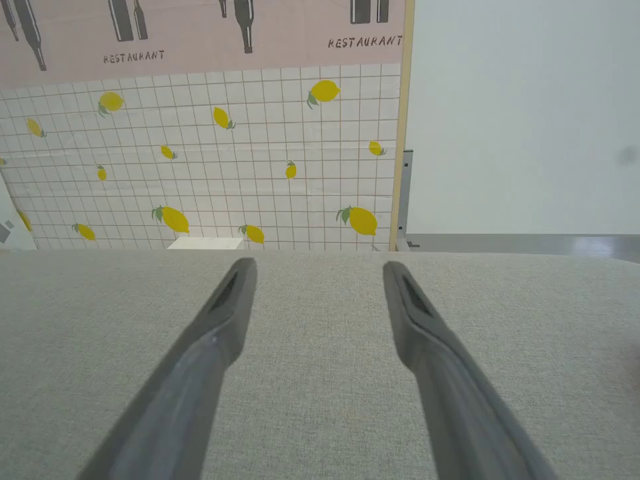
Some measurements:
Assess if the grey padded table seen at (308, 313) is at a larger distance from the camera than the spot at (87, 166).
No.

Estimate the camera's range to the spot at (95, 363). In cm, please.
28.3 cm.

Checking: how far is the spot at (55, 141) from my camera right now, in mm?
943 mm.

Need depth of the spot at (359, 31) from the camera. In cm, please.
76.7 cm.

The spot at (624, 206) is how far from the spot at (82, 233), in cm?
178.7 cm.

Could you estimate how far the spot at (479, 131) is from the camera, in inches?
39.0 in.

